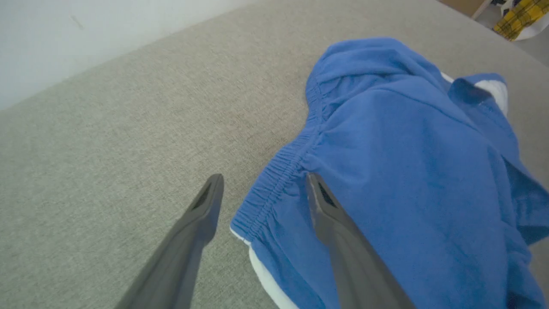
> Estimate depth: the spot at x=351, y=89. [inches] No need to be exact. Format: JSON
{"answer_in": 7}
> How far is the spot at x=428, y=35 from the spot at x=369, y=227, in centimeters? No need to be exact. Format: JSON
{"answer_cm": 36}
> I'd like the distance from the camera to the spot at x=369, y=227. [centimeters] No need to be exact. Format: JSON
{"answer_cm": 11}
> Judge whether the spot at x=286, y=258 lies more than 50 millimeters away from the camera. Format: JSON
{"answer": true}
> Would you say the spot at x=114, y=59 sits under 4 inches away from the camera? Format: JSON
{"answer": false}
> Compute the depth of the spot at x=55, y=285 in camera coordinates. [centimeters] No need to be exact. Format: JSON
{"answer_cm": 11}
